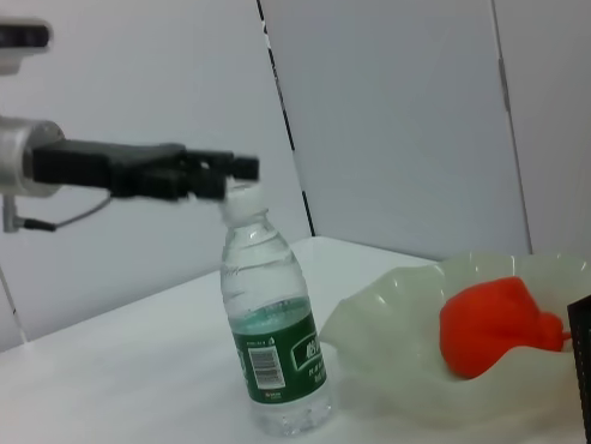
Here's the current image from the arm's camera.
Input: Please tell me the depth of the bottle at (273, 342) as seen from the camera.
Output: 49.5 cm
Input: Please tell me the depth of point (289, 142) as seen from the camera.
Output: 100.2 cm
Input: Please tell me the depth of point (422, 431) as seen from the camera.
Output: 48.2 cm
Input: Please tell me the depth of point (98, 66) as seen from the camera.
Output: 88.8 cm
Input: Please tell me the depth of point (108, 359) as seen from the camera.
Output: 74.5 cm
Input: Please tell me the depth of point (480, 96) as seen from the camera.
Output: 67.5 cm
